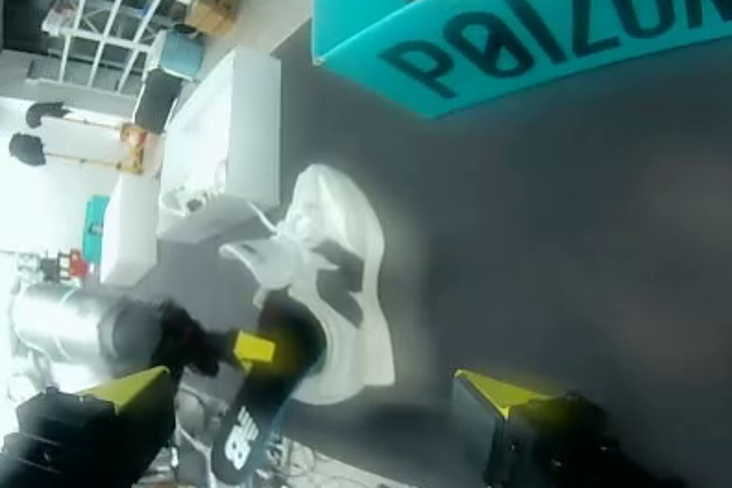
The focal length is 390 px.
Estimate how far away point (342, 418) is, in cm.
46.2
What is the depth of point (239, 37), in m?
2.818
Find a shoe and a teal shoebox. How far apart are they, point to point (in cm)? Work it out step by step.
Shoe: pixel (322, 250), depth: about 42.5 cm
Teal shoebox: pixel (557, 4), depth: about 19.7 cm
Gap across the image: about 23.8 cm
Depth gap = 42.5 - 19.7 = 22.8 cm
Straight-line distance = sqrt(gap across the image^2 + depth gap^2) = sqrt(23.8^2 + 22.8^2) = 33.0 cm
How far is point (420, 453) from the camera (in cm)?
36.2
